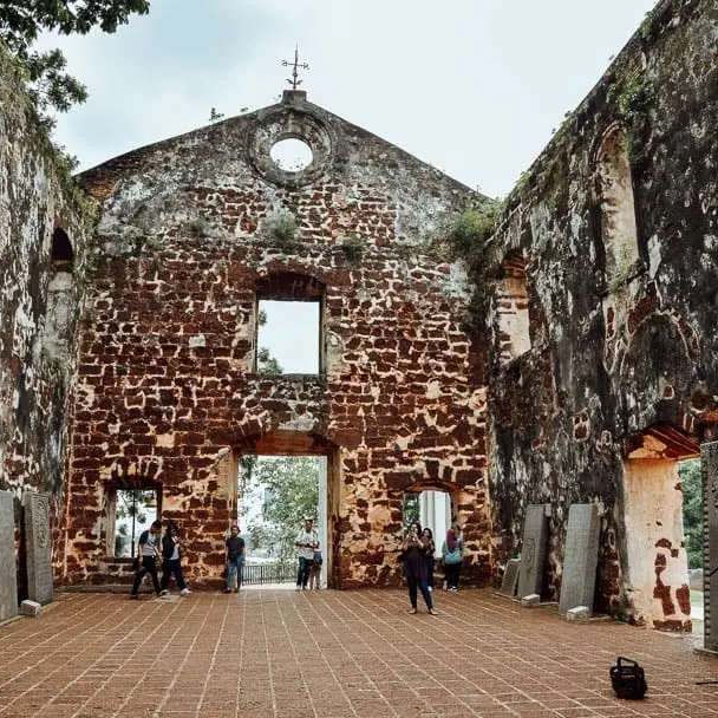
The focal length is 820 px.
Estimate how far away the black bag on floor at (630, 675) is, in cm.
523.0
